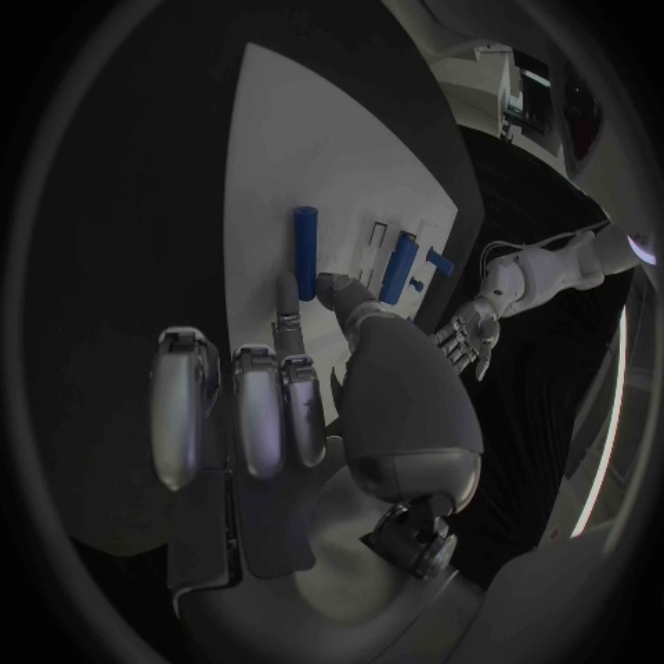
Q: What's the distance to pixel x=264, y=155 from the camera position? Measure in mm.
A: About 86 mm
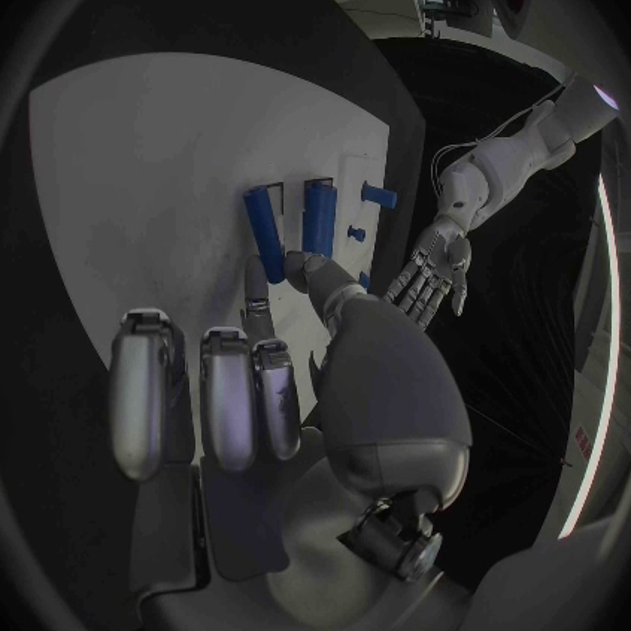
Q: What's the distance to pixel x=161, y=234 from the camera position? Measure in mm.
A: About 89 mm
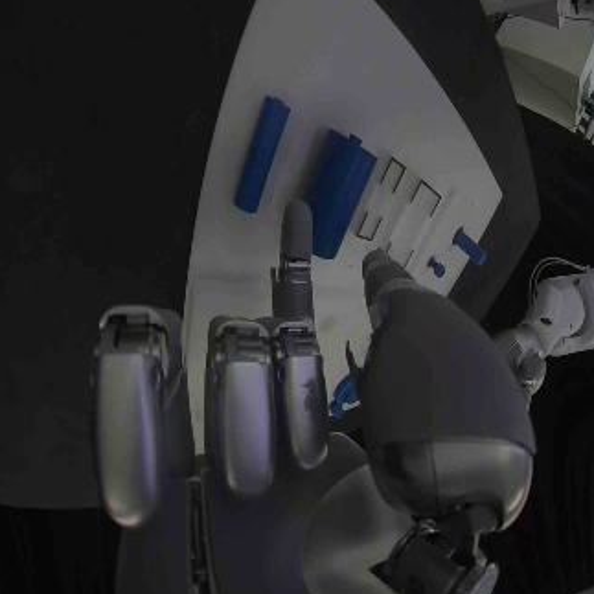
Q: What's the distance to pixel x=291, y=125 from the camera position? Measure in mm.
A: About 130 mm
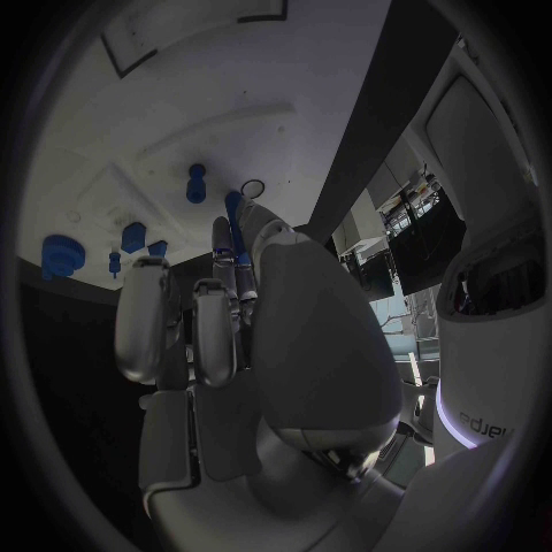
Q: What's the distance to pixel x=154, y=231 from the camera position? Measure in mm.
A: About 129 mm
